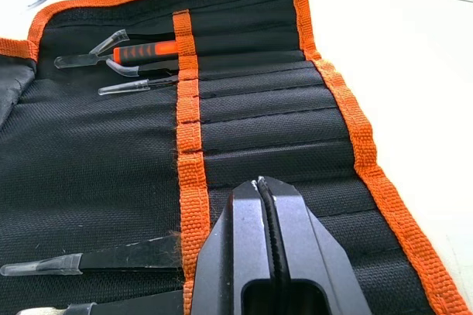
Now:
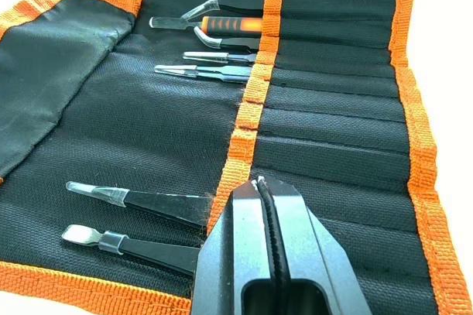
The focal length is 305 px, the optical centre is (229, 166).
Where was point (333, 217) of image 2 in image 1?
hidden
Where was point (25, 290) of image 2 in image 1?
out of view
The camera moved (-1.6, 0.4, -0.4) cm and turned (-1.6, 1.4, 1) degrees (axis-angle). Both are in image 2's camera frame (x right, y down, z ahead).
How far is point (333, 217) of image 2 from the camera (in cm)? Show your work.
Same point in image 1: hidden, so can't triangulate
Depth ≈ 10.4 cm
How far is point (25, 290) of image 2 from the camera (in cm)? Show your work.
Same point in image 1: out of view, so can't triangulate
Depth ≈ 8.8 cm
